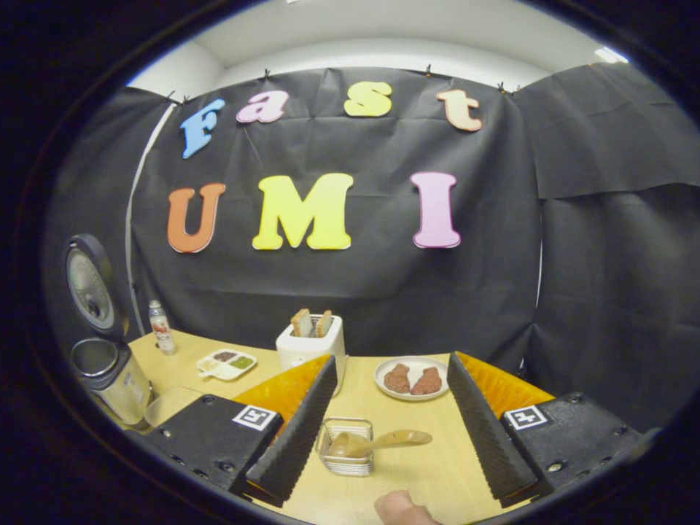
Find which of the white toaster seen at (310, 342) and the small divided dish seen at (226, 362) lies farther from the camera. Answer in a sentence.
That's the small divided dish.

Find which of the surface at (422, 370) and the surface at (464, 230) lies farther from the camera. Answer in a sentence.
That's the surface at (464, 230).

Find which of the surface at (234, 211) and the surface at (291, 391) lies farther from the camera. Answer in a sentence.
That's the surface at (234, 211).

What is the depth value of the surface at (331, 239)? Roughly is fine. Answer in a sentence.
The camera is 0.79 m from the surface at (331, 239).

